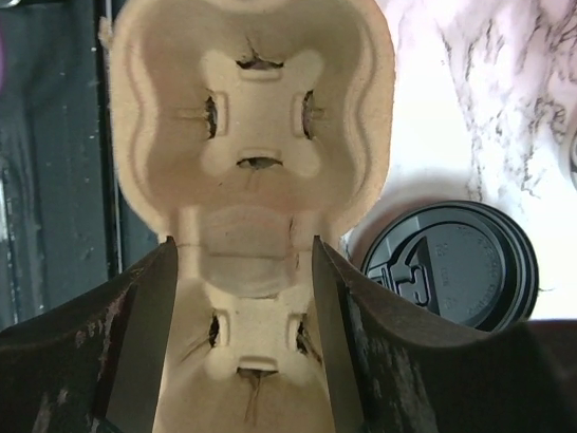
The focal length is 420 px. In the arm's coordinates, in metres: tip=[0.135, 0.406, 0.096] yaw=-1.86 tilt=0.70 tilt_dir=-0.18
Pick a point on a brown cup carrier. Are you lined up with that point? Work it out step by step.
Brown cup carrier: at (252, 68)
Going straight down, the gripper lands at: (247, 243)
Gap right in the image ~ -0.002 m
Gap up in the image ~ 0.071 m
Image right, in the arm's axes = (cos(yaw), sin(yaw)) = (cos(-1.86), sin(-1.86)) = (-0.285, -0.958)
Image up, in the arm's axes = (-sin(yaw), cos(yaw)) = (0.958, -0.285)
Move = gap right * image right + gap up * image up = -0.002 * (-0.285, -0.958) + 0.071 * (0.958, -0.285) = (0.069, -0.018) m
New position = tip + move = (0.135, 0.406) + (0.069, -0.018) = (0.204, 0.388) m
Distance to move = sqrt(0.069**2 + (-0.018)**2) = 0.071 m
Lined up (within 0.02 m)? 0.071 >= 0.02, so no
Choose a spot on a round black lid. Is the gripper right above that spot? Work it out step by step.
Round black lid: at (455, 258)
Going straight down, the gripper lands at: (247, 243)
Gap right in the image ~ 0.104 m
Gap up in the image ~ -0.026 m
Image right, in the arm's axes = (cos(yaw), sin(yaw)) = (cos(-1.86), sin(-1.86)) = (-0.285, -0.958)
Image up, in the arm's axes = (-sin(yaw), cos(yaw)) = (0.958, -0.285)
Move = gap right * image right + gap up * image up = 0.104 * (-0.285, -0.958) + (-0.026) * (0.958, -0.285) = (-0.055, -0.092) m
New position = tip + move = (0.135, 0.406) + (-0.055, -0.092) = (0.080, 0.314) m
Distance to move = sqrt((-0.055)**2 + (-0.092)**2) = 0.107 m
Lined up (within 0.02 m)? 0.107 >= 0.02, so no
